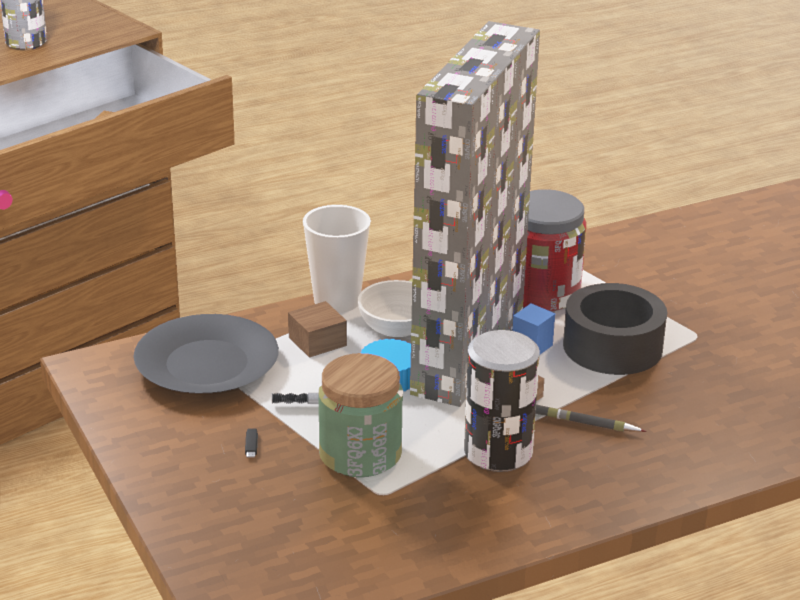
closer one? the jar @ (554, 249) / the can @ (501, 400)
the can
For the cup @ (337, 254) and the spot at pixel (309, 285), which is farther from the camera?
the spot at pixel (309, 285)
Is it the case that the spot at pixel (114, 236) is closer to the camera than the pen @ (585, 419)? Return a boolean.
false
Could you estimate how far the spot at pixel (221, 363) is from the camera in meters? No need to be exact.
1.7m
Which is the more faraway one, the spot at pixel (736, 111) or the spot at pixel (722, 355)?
the spot at pixel (736, 111)
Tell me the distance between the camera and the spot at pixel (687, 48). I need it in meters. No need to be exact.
4.3m
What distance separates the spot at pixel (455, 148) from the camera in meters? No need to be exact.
1.5m
